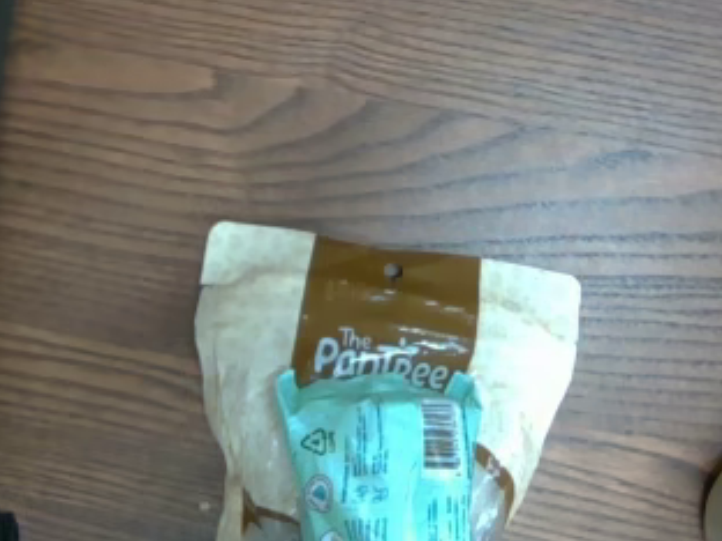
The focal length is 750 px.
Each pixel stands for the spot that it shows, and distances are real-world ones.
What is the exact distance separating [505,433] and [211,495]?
125 mm

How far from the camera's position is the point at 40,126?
321 mm

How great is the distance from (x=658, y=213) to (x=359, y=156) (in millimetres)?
127

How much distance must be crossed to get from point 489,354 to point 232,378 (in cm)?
10.1

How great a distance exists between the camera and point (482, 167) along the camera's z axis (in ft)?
1.032

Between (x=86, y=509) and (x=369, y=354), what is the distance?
141 millimetres

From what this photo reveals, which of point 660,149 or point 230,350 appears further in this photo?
point 660,149

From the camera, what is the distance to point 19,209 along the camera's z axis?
32.0 cm

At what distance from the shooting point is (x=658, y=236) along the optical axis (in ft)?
1.023

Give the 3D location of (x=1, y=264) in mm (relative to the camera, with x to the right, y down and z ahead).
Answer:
(-153, -2, 320)

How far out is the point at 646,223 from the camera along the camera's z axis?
312mm

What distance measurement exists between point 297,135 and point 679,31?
166 millimetres

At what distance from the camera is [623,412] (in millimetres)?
311

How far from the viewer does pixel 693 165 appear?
1.024ft

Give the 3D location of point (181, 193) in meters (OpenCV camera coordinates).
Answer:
(-0.075, -0.033, 0.318)

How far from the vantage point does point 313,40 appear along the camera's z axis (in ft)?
1.043

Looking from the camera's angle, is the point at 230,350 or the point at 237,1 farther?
the point at 237,1

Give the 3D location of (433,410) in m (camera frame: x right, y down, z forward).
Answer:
(0.027, 0.051, 0.274)

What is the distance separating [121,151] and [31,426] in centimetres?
12.3

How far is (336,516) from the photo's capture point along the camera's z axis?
0.254 metres
